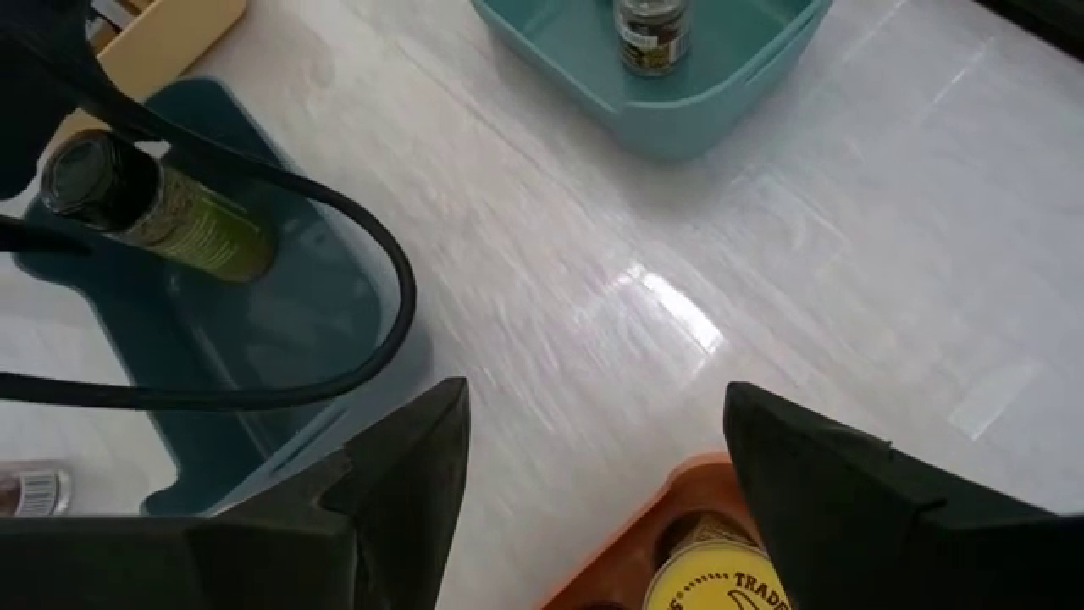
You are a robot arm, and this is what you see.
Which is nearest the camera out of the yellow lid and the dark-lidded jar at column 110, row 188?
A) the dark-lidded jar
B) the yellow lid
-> B
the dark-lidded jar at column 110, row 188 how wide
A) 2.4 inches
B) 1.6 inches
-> B
